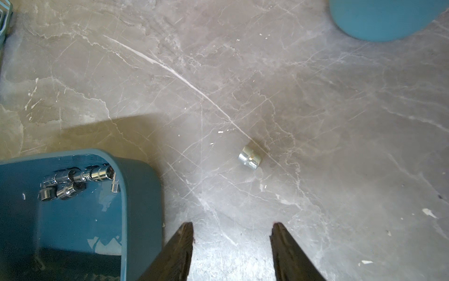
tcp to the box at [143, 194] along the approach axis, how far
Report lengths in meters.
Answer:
0.063
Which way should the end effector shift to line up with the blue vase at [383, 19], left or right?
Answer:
right
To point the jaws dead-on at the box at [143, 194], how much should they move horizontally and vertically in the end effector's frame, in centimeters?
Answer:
9.0 left, 3.4 down
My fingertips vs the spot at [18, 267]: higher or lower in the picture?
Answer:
higher
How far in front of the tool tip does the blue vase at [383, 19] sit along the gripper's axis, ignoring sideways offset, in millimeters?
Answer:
111
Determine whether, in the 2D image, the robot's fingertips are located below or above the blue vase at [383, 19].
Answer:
below
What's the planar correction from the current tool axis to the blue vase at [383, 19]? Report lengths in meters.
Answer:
0.140 right, 0.116 up
